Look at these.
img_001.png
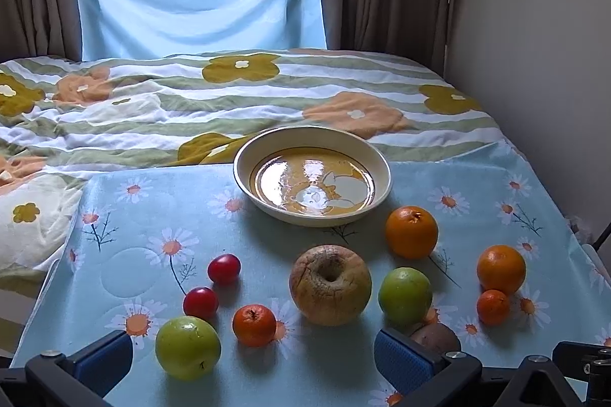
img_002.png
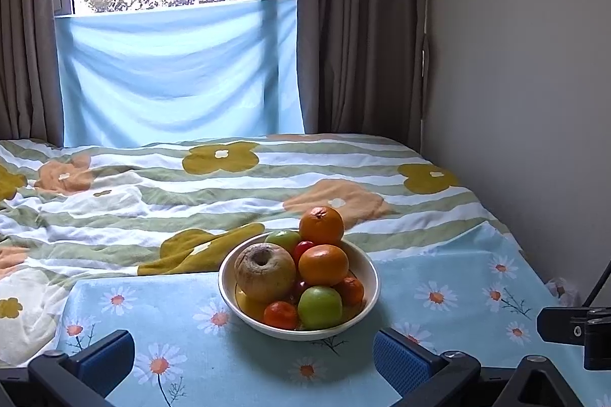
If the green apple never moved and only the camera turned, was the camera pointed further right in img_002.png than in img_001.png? No.
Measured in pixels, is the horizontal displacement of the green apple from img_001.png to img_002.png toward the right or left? Right.
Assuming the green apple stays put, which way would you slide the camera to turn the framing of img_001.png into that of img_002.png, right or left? Left.
